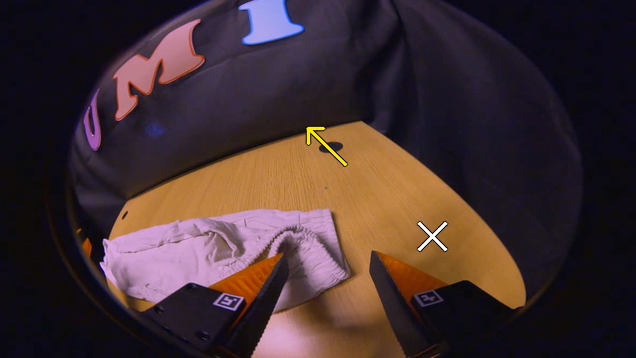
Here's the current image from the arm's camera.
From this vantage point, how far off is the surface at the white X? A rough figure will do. approx. 154 millimeters
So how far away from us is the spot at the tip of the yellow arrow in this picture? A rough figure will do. approx. 505 millimeters
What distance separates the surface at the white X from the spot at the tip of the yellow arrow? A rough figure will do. approx. 458 millimeters
